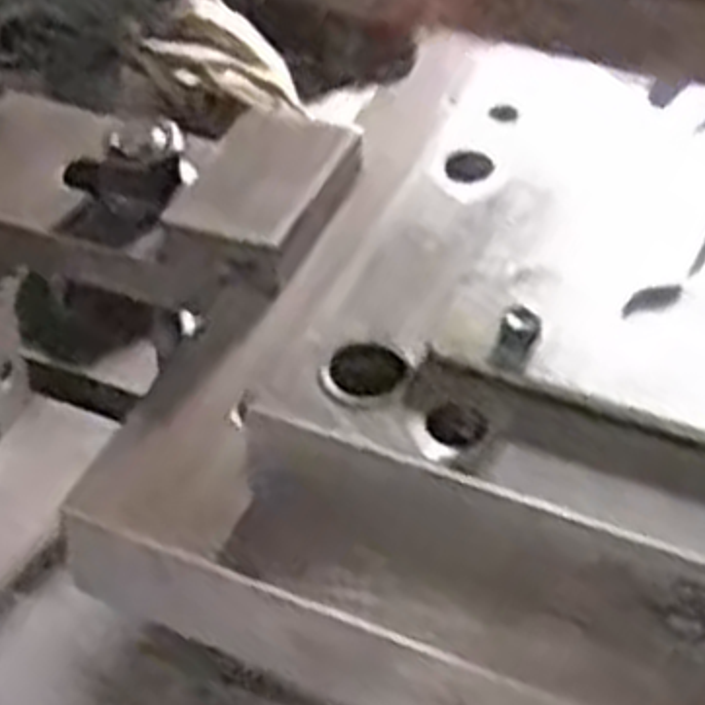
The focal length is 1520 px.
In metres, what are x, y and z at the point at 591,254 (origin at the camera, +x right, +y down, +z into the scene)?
(0.080, -0.032, 0.532)

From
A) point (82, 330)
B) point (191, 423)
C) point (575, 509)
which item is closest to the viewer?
point (575, 509)

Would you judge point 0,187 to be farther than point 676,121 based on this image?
Yes

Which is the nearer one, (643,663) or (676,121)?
(643,663)

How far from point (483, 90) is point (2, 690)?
31.7 cm

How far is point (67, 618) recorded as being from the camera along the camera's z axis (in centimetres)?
65.4

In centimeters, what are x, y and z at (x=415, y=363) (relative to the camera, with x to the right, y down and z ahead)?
(2.0, 0.4, 50.2)

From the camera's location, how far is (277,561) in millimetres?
513

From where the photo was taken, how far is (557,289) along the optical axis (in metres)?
0.518

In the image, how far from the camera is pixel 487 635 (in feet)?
1.650

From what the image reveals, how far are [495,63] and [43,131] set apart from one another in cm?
20.2

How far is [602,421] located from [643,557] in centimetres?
4.4

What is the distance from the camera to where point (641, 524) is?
18.11 inches

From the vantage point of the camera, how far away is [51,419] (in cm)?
74.0

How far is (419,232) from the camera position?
543 millimetres

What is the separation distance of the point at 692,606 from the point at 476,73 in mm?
248

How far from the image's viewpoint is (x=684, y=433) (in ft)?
1.575

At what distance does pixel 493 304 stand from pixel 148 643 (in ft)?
0.766

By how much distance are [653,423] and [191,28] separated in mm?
408

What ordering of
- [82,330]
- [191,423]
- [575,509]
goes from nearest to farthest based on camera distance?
[575,509], [191,423], [82,330]

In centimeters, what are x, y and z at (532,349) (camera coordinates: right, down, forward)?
(5.7, 0.0, 49.7)

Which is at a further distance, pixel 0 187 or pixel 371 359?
pixel 0 187

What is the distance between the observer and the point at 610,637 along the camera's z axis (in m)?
0.487
